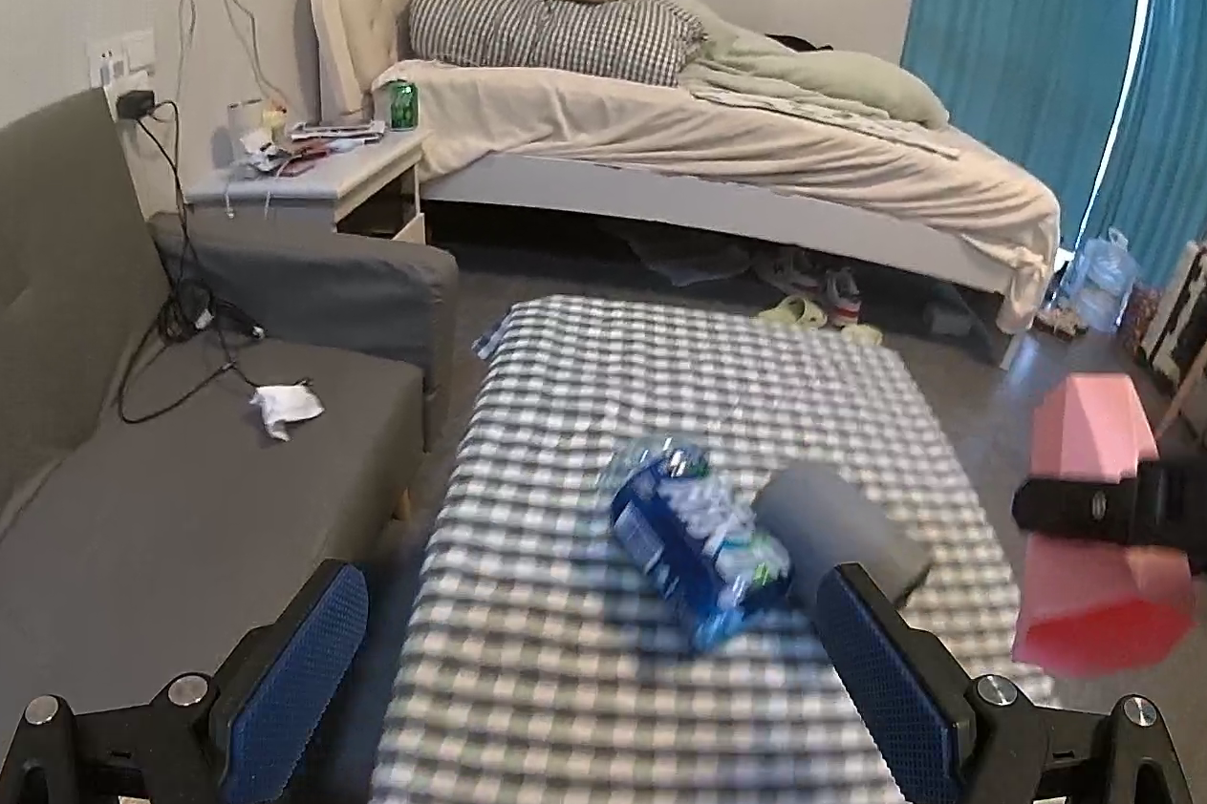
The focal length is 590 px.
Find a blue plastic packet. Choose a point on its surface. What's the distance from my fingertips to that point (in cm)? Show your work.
Where the fingertips would meet: pixel (588, 558), depth ≈ 13.1 cm
Blue plastic packet: pixel (689, 535), depth ≈ 28.1 cm
Forward = object depth - fingertip depth = 28.1 - 13.1 = 15.0 cm
Right of the fingertips ≈ 4.9 cm
Down from the fingertips ≈ 2.9 cm
Distance = √(forward² + right² + down²) = √(15.0² + 4.9² + 2.9²) = 16.0 cm
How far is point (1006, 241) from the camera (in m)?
1.30
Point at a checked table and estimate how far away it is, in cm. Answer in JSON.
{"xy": [613, 802], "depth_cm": 22.7}
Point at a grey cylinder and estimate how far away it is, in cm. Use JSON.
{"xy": [842, 525], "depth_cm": 28.9}
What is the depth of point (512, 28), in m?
1.36
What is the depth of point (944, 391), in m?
1.42
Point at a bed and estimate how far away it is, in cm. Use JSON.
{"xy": [708, 134], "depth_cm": 132.1}
